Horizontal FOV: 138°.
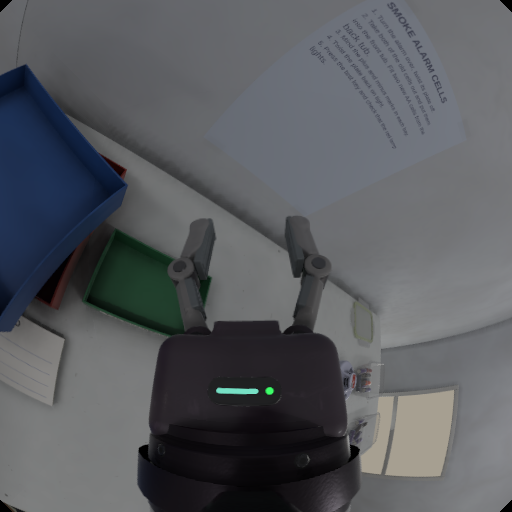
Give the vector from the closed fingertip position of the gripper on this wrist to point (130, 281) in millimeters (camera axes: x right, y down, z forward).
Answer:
(-138, 40, 90)

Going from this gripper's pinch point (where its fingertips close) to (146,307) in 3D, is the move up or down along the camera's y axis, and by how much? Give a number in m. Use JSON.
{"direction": "down", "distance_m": 0.069}

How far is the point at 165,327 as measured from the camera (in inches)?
8.74

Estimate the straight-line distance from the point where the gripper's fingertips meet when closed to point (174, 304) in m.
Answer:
0.167

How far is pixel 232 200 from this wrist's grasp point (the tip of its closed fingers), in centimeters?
24.7

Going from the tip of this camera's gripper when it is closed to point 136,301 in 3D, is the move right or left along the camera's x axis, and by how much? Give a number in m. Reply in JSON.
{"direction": "left", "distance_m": 0.130}

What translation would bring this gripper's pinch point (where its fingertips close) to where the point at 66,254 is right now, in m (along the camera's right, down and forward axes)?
(-0.161, 0.010, 0.014)

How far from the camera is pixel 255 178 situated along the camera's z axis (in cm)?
30.2

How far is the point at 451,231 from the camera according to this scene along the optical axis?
298 mm

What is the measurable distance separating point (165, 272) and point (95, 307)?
10.0cm

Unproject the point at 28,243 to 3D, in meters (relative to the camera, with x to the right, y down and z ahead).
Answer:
(-0.202, -0.011, 0.111)

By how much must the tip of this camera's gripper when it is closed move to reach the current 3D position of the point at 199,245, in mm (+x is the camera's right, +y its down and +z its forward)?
(-25, 6, -16)

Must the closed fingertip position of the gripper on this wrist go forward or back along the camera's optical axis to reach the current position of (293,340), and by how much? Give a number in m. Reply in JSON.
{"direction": "back", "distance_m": 0.062}

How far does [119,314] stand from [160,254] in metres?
0.082

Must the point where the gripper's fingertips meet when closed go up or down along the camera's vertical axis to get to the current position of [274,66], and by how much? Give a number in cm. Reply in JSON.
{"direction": "up", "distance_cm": 18.5}

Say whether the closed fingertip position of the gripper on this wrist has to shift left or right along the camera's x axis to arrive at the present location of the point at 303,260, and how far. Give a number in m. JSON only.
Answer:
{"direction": "right", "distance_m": 0.026}

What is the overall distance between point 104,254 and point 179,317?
11.4cm

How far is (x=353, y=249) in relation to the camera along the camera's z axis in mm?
414

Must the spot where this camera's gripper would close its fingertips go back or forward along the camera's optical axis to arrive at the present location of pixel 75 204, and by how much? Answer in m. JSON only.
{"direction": "forward", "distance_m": 0.032}

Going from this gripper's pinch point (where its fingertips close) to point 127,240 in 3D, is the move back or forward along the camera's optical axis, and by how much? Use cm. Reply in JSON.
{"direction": "forward", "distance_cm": 8.7}
